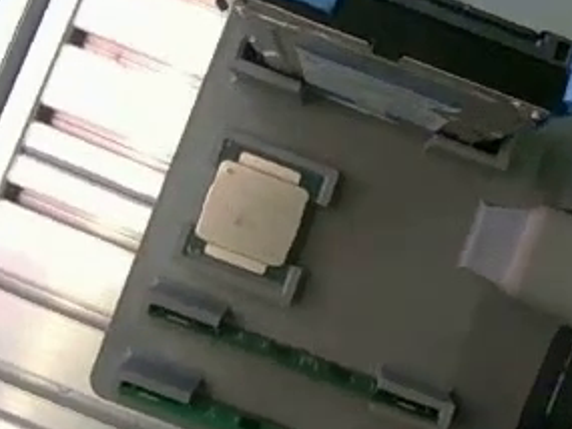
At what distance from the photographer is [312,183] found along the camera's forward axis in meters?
0.358

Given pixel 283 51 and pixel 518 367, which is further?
pixel 518 367

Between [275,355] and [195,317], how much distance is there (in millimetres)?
40

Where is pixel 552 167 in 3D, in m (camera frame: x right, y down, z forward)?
(0.125, -0.022, 0.360)

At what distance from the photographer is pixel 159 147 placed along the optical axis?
15.01 inches

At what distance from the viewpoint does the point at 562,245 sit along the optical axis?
8.92 inches

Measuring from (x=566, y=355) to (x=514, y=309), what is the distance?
49 millimetres

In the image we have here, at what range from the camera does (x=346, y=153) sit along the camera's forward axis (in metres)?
0.366

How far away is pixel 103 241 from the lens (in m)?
0.385

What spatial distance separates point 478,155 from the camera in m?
0.325

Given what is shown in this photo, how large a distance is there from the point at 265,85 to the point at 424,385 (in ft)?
0.514

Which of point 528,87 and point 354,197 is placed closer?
point 528,87

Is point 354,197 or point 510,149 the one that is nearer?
point 510,149

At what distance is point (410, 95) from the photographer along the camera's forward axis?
0.869ft

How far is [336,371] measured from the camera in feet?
1.178

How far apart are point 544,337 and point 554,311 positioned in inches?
5.57

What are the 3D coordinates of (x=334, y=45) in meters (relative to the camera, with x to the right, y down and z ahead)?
(0.015, -0.051, 0.235)

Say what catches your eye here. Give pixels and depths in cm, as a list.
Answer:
- ram [304,359]: 36.0 cm
